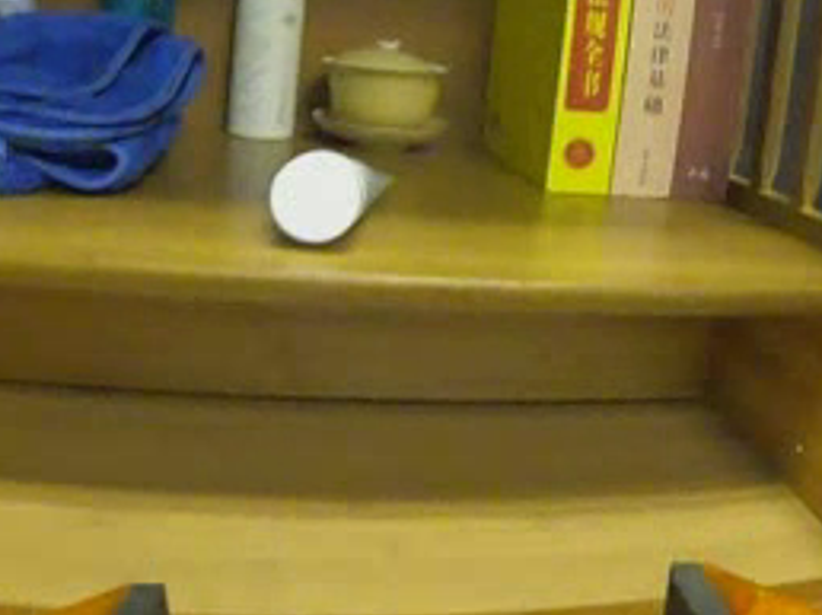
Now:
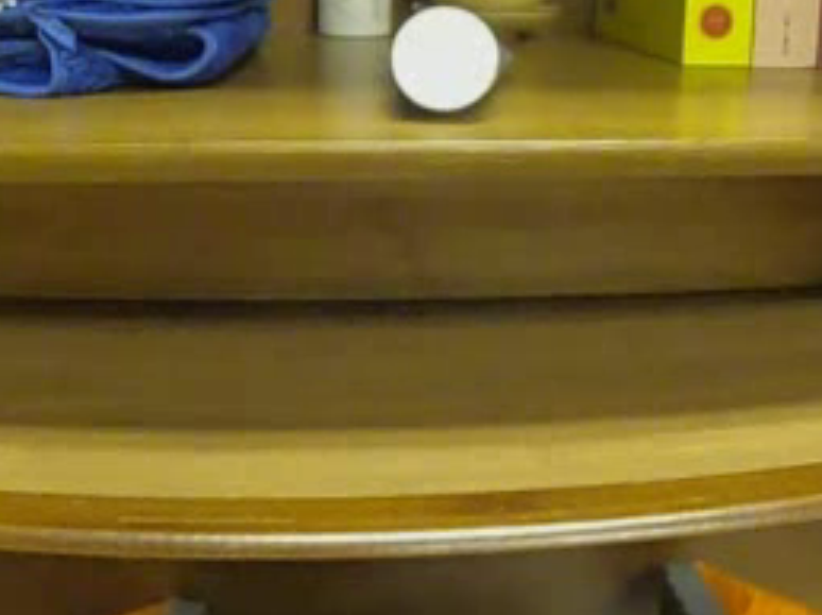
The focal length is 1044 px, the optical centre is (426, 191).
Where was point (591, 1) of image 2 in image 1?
[478, 117]
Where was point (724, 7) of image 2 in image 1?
[588, 141]
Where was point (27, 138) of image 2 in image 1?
out of view
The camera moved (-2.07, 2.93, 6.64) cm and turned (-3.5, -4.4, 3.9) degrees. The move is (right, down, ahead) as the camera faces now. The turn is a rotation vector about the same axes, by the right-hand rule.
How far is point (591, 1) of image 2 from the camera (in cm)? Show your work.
Same point in image 1: (478, 117)
Lens distortion: too large to triangulate
Depth by eye ≈ 66.6 cm
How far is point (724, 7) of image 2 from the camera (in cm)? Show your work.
Same point in image 1: (588, 141)
Lens distortion: too large to triangulate
Depth by eye ≈ 51.8 cm
